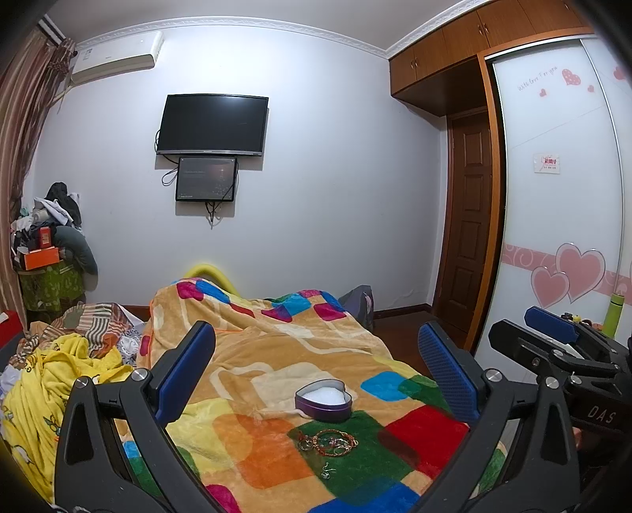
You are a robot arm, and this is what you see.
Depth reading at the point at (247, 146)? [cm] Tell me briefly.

About 140 centimeters from the camera.

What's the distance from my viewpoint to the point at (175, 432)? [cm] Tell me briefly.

Somewhere near 24 centimeters.

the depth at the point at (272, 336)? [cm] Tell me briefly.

About 58 centimeters from the camera.

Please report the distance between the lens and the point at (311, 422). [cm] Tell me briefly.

Depth: 34 centimeters.

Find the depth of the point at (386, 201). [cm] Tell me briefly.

190 centimeters or so.

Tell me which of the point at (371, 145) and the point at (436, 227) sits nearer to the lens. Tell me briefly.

The point at (371, 145) is in front.

